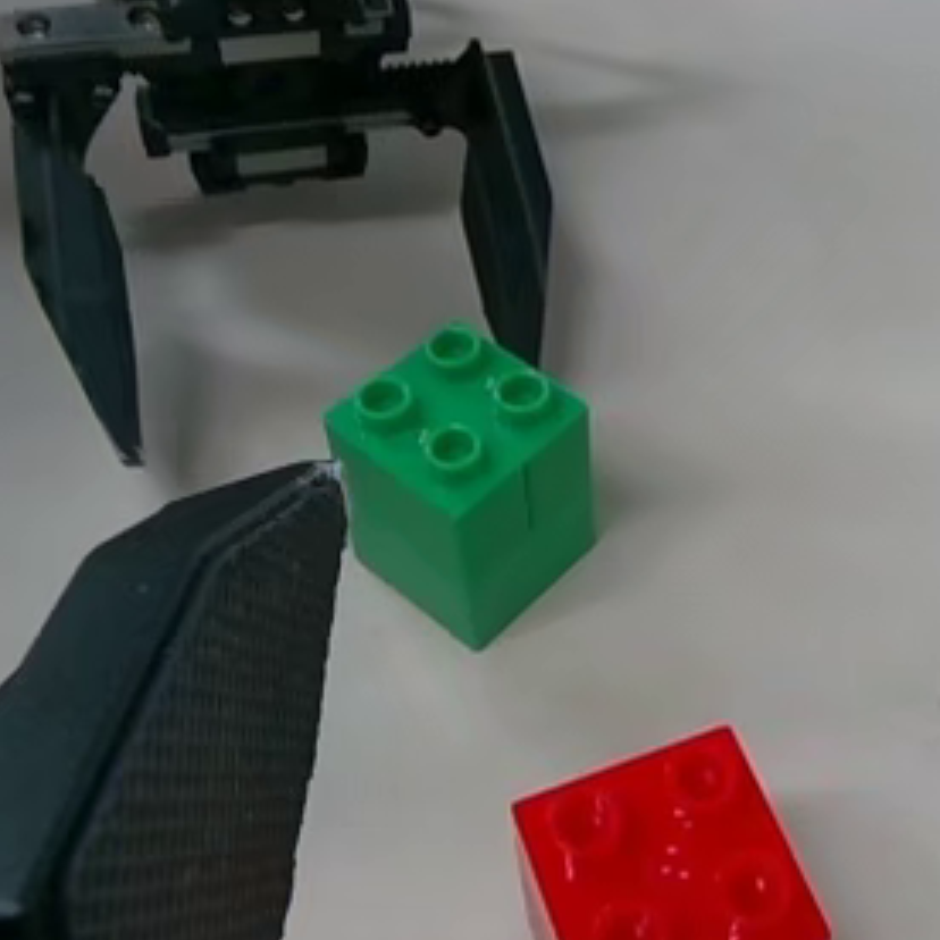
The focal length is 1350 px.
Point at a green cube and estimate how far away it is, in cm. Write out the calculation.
Position in the image: (458, 447)
Endpoints: (378, 380), (559, 574)
Size in the image = sqrt((559 - 378)^2 + (574 - 380)^2) = 265 px
True size ≈ 4.4 cm
Distance from the camera = focal length * true size / size in the image = 1350 * 4.4 / 265 = 22.4 cm
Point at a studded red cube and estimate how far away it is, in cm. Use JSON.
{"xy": [679, 928], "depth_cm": 15.6}
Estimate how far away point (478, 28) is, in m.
0.336
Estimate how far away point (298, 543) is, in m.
0.090
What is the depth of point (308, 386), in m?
0.256
